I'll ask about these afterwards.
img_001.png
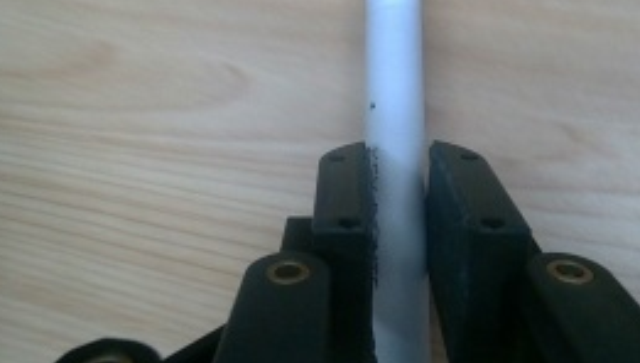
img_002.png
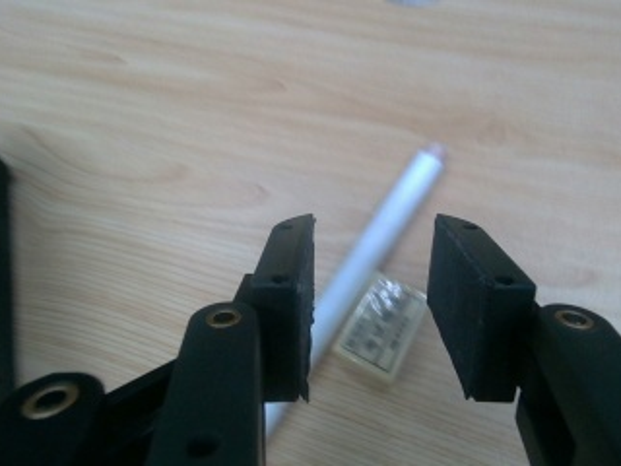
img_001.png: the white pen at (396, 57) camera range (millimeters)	106
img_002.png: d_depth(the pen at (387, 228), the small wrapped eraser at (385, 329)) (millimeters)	22
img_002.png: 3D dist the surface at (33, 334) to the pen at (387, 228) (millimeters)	143
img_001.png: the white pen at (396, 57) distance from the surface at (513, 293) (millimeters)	53
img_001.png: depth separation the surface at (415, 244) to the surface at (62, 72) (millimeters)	59
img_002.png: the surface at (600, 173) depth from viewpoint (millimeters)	169
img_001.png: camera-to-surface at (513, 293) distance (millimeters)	74
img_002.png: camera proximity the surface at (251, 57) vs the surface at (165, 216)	surface at (165, 216)
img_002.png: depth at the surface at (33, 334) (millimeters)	168
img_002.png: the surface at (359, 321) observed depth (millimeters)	142
